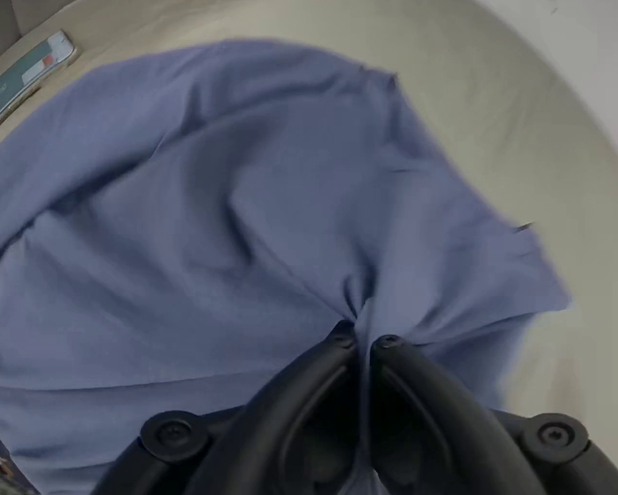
Question: please estimate depth for point [362, 35]
Answer: 22.7 cm

Question: Determine whether point [375, 4] is positioned farther from the camera than point [383, 156]. Return a boolean.
Answer: true

Question: Estimate the true distance between point [383, 156] and point [375, 4].
Answer: 28.7 cm

